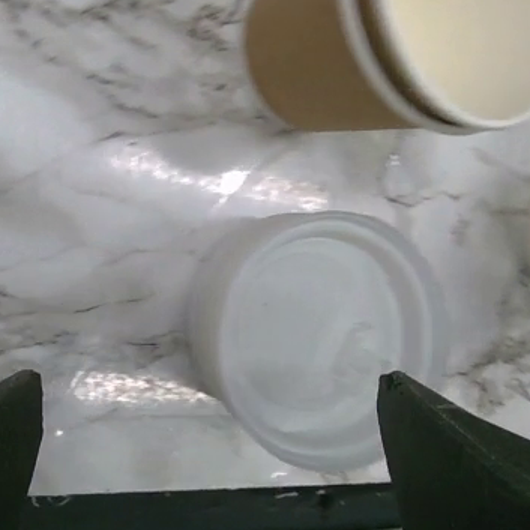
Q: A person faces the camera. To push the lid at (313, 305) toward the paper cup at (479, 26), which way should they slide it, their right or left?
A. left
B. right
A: A. left
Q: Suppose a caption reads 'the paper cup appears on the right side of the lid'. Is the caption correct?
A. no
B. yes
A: B. yes
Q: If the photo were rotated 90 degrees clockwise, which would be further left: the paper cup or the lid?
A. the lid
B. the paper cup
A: A. the lid
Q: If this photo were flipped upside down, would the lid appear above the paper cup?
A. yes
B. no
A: A. yes
